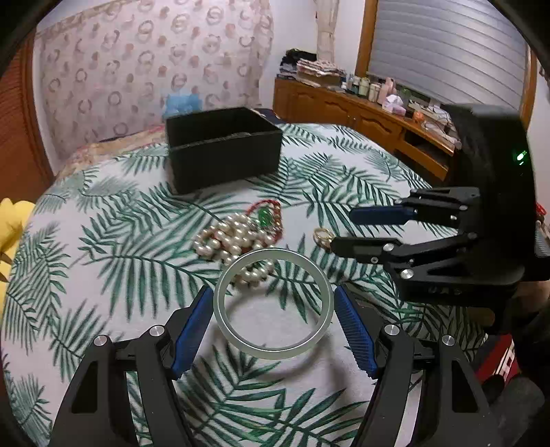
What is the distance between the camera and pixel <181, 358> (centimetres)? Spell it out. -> six centimetres
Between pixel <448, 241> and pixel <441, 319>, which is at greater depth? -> pixel <441, 319>
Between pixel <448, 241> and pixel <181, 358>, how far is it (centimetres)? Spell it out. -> sixteen centimetres
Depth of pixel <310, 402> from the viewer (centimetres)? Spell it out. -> ten centimetres
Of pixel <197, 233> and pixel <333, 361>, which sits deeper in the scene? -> pixel <197, 233>
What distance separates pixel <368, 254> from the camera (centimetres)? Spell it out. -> fourteen centimetres
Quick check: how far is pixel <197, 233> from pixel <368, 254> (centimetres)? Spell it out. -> fourteen centimetres
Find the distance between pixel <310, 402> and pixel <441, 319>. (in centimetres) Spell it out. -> fourteen centimetres
